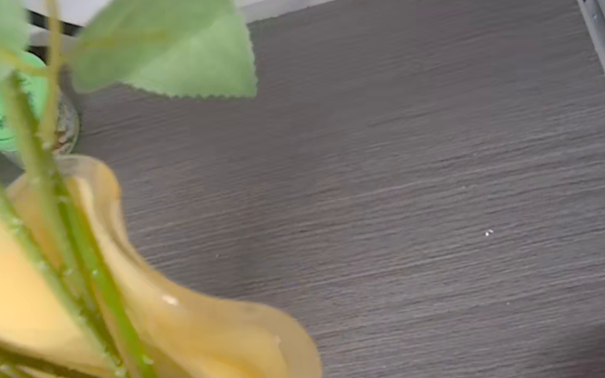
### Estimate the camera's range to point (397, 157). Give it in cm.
about 37.9 cm

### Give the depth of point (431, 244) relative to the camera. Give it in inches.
about 13.9 in

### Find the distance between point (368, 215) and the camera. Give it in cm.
about 36.3 cm

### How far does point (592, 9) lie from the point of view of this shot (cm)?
about 43.6 cm

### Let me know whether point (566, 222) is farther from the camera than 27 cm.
yes

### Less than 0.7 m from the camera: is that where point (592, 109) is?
yes

